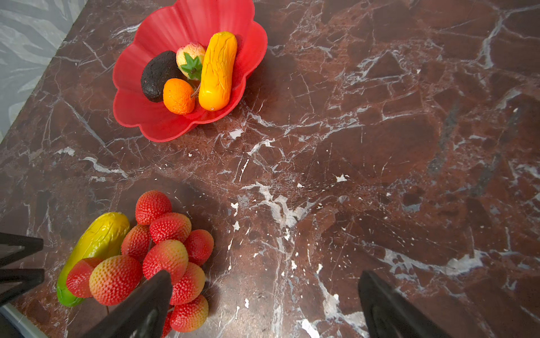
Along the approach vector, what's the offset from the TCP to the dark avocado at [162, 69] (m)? 0.271 m in the pointing direction.
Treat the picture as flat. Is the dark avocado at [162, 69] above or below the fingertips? In the picture, the dark avocado at [162, 69] is above the fingertips.
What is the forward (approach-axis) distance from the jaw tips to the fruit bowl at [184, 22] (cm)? Approximately 34.9 cm.
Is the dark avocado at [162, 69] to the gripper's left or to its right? Left, that's it.
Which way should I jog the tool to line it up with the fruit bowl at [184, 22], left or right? The answer is left.
